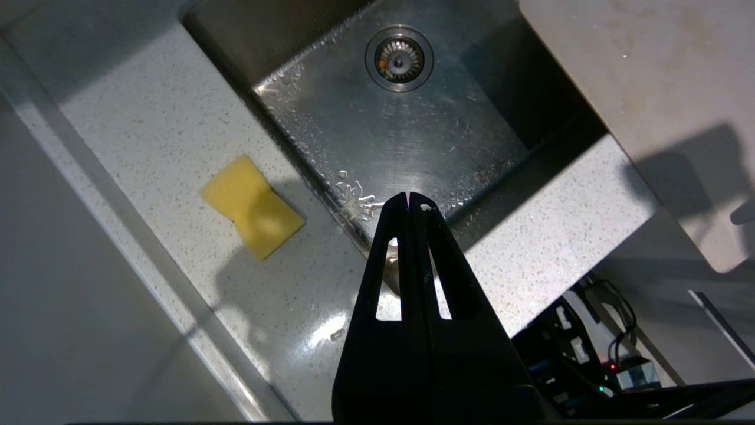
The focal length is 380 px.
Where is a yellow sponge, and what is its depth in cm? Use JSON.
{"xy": [253, 207], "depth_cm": 38.1}
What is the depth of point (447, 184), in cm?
63.0
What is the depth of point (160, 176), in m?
0.397
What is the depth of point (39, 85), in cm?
41.1
